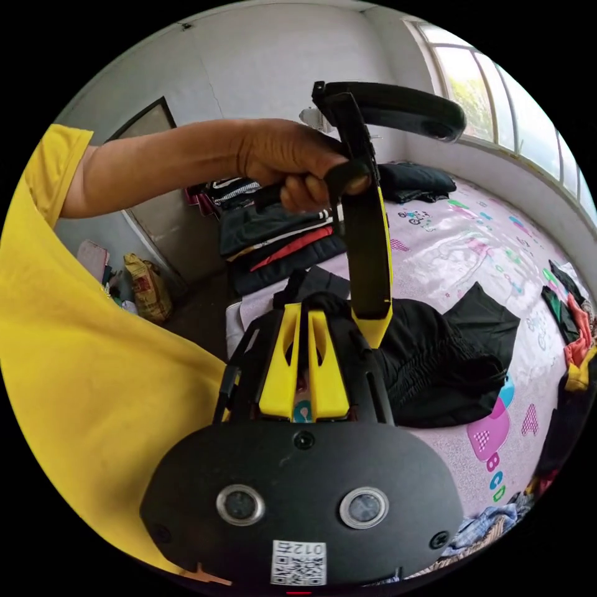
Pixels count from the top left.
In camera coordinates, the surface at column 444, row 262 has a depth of 44.0 cm.
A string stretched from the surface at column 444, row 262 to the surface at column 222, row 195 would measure 93.4 cm.
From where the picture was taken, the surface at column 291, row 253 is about 59.1 cm away.
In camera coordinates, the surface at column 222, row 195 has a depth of 67.7 cm.
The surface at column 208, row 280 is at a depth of 211.0 cm.
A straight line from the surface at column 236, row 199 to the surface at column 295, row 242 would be 42.1 cm long.
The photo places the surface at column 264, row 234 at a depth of 51.4 cm.
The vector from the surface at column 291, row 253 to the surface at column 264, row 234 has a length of 12.0 cm.
